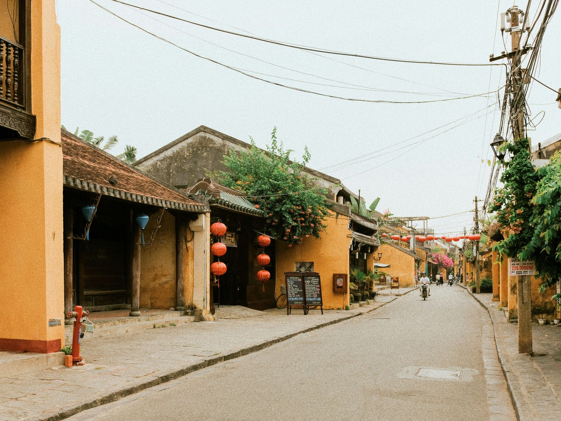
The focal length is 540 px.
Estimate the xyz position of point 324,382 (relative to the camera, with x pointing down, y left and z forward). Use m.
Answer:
(2.46, -0.63, 7.70)

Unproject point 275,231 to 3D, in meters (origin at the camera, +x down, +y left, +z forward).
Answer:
(0.78, 0.18, 20.22)

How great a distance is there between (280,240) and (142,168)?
974cm

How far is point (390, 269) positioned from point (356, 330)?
1694 inches

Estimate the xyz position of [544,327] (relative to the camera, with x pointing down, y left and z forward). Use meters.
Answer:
(3.18, -7.21, 14.71)

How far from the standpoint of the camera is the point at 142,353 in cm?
971

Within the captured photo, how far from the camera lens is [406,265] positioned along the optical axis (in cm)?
5672

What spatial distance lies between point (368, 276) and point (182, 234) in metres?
15.9

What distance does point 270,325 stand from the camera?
15.2 m

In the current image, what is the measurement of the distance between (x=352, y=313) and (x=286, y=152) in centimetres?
683

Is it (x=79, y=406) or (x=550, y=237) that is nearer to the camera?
(x=79, y=406)

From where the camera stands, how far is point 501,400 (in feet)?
22.4

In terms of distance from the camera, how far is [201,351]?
10108 millimetres

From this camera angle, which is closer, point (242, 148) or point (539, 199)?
point (539, 199)

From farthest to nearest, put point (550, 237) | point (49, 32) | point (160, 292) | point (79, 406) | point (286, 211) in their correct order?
point (286, 211)
point (160, 292)
point (49, 32)
point (550, 237)
point (79, 406)

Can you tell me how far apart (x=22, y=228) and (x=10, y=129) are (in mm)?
1552

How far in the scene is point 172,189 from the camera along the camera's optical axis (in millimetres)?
15738

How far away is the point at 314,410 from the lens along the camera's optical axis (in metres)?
6.11

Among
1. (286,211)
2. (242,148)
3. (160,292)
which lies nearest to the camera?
(160,292)

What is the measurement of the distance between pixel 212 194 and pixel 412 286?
4428cm

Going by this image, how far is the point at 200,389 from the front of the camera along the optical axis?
24.1 feet

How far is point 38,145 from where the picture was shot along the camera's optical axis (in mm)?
8425
